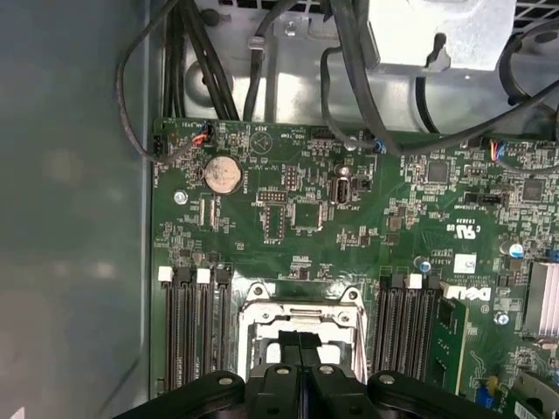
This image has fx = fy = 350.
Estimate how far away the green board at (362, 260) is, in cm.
21.2
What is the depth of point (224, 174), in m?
0.193
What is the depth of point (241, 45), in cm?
20.8
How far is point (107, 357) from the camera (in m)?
0.159
